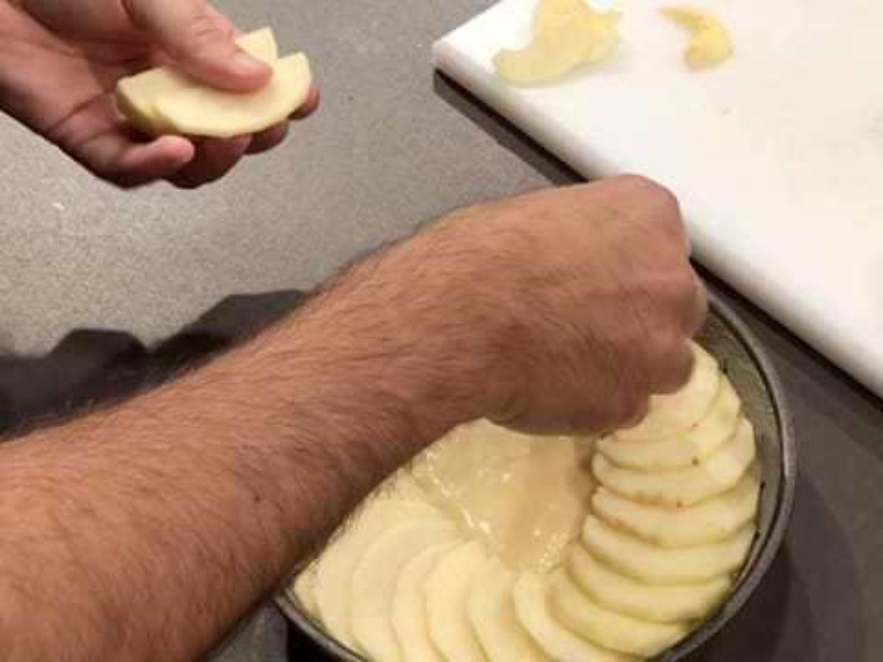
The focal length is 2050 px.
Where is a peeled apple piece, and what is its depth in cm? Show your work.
Location: (683, 519)
Edges: (596, 515), (756, 510)
Size in pixels = √((756 − 596)² + (515 − 510)²) = 160 px
True size ≈ 6.2 cm
Depth = focal length × true size ÷ size in pixels = 2050 × 6.2 ÷ 160 = 79.4 cm
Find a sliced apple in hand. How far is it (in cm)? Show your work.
Location: (173, 79)
Edges: (120, 109), (275, 37)
Size in pixels = √((275 − 120)² + (109 − 37)²) = 171 px
True size ≈ 7.1 cm
Depth = focal length × true size ÷ size in pixels = 2050 × 7.1 ÷ 171 = 85.1 cm
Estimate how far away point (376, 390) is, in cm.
71.1
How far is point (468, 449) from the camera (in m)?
0.83
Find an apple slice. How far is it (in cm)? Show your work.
Location: (665, 558)
Edges: (585, 547), (744, 561)
Size in pixels = √((744 − 585)² + (561 − 547)²) = 160 px
True size ≈ 6.1 cm
Depth = focal length × true size ÷ size in pixels = 2050 × 6.1 ÷ 160 = 78.2 cm
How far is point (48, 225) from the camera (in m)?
0.97
